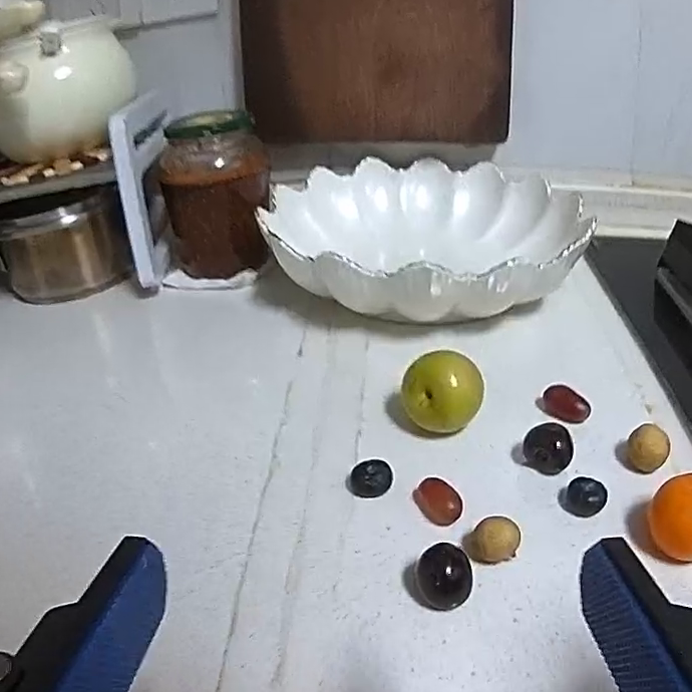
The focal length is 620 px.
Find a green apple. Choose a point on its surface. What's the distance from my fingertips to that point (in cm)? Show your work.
Where the fingertips would meet: pixel (371, 539), depth ≈ 13.1 cm
Green apple: pixel (442, 392), depth ≈ 34.4 cm
Ahead = object depth − fingertip depth = 34.4 − 13.1 = 21.3 cm
Right of the fingertips ≈ 4.0 cm
Down from the fingertips ≈ -2.7 cm
Distance = √(ahead² + right² + down²) = √(21.3² + 4.0² + (-2.7)²) = 21.8 cm
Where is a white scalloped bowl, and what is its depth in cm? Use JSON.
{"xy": [425, 245], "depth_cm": 59.0}
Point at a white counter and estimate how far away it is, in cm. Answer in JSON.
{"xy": [29, 500], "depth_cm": 32.4}
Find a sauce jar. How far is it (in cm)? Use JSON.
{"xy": [215, 195], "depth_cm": 50.1}
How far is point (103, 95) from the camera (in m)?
0.483
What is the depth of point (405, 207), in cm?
61.9
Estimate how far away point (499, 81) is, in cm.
55.1
